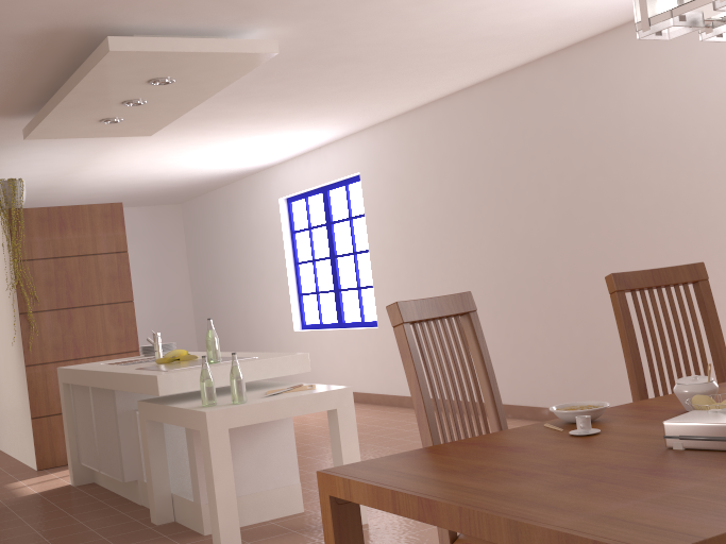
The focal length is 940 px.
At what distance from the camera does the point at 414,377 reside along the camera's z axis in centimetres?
229

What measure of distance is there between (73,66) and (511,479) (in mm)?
4198

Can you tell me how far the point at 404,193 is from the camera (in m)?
8.04

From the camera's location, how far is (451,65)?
6338 millimetres

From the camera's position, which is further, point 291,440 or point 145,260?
point 145,260

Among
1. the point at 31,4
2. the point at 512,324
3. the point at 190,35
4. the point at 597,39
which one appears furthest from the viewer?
the point at 512,324

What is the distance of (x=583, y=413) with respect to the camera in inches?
84.8

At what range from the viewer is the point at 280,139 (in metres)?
8.45

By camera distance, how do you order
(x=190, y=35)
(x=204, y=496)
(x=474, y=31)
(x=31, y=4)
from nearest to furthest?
(x=31, y=4) → (x=204, y=496) → (x=190, y=35) → (x=474, y=31)

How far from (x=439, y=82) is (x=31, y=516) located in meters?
4.01

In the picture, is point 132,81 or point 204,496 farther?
point 132,81

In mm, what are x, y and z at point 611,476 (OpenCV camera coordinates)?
(421, 348, 1625)

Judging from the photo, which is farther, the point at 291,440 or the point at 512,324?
the point at 512,324

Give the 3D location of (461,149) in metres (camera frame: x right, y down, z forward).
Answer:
(0.76, -0.94, 7.31)

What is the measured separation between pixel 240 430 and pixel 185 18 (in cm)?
203

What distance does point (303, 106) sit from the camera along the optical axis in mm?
7093

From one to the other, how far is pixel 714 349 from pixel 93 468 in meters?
4.19

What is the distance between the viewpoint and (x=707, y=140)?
5.41 m

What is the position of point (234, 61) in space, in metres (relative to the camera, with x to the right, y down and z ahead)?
(-0.68, -1.11, 4.93)

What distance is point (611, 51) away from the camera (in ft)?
19.5

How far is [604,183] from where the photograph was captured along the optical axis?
6.10 meters

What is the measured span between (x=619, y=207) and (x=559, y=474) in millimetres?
4571

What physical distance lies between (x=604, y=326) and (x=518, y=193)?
118cm
